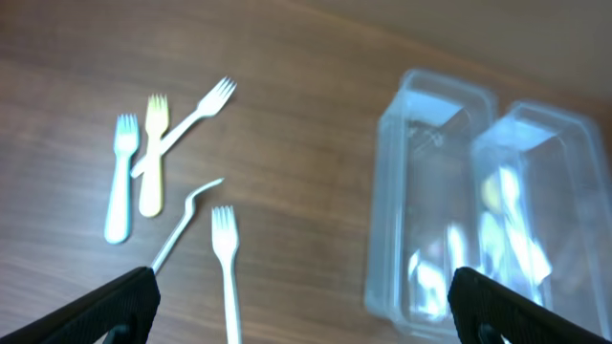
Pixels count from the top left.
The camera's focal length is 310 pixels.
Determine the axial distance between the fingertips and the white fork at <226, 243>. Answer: 22.2 cm.
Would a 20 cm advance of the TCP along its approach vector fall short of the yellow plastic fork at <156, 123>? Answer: Yes.
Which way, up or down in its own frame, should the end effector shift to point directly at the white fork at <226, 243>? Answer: Down.
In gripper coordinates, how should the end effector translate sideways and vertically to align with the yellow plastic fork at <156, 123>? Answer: 19.6 cm to the left, then 4.8 cm down.
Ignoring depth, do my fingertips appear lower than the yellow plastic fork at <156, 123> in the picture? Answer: Yes.
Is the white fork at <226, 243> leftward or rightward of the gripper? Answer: Left.
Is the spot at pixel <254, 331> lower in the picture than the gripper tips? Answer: Yes.
